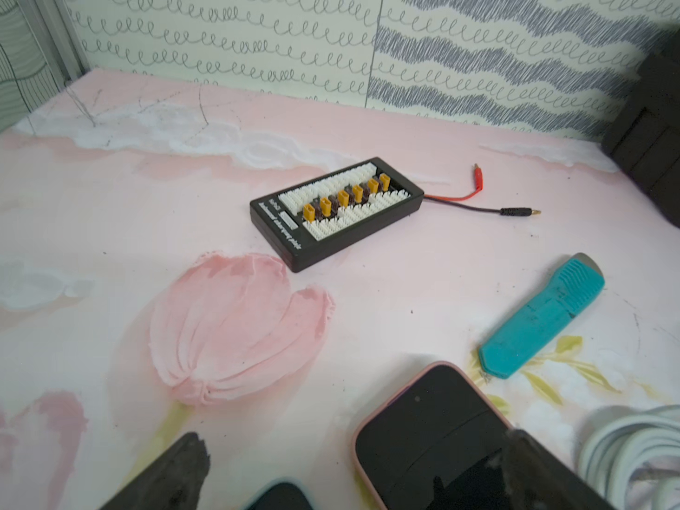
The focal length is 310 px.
1. The pink-cased phone at (430, 434): how far in front of the fingers, along the direction the hand points, in centimetres?
4.5cm ahead.
2. Tell me the sideways offset of the pink-cased phone at (430, 434) relative to the end effector. [centimetres]
3.9cm right, roughly.
